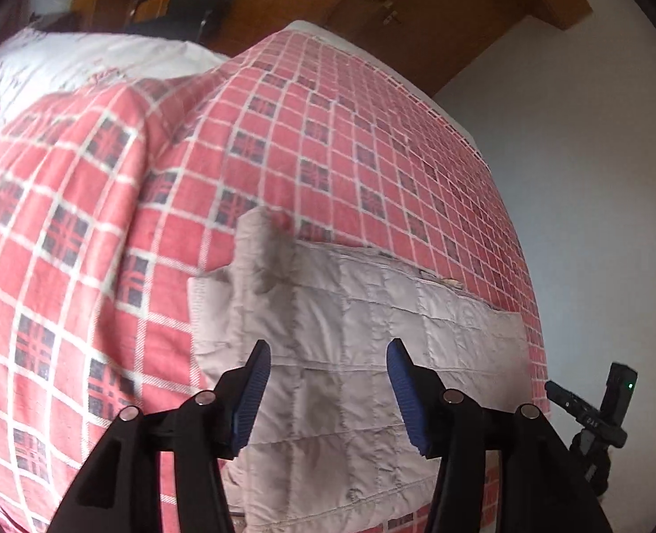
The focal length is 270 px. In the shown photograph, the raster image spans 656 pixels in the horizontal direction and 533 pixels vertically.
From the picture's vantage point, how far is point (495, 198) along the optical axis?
84.7 centimetres

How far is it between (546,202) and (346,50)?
122.4 centimetres

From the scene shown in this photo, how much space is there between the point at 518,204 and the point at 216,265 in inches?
63.07

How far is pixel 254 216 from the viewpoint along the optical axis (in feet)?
0.696

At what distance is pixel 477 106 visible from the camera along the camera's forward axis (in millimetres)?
1673

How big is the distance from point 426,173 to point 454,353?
1.310ft

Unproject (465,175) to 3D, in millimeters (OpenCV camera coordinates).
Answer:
(403, -268, 698)

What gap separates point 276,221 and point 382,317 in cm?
14.3

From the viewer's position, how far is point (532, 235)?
44.67 inches

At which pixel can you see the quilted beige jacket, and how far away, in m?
[373, 350], 0.223 m

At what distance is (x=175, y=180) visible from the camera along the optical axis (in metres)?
0.232

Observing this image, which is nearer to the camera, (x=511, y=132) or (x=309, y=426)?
(x=309, y=426)

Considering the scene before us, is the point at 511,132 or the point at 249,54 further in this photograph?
the point at 511,132

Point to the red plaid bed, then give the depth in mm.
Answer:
(106, 247), 163 mm

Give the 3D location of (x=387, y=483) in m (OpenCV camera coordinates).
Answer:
(0.047, 0.171, 0.161)

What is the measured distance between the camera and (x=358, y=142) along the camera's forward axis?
1.405 feet

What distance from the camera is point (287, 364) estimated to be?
175 mm

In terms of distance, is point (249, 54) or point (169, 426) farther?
point (249, 54)

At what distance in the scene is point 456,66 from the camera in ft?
6.223
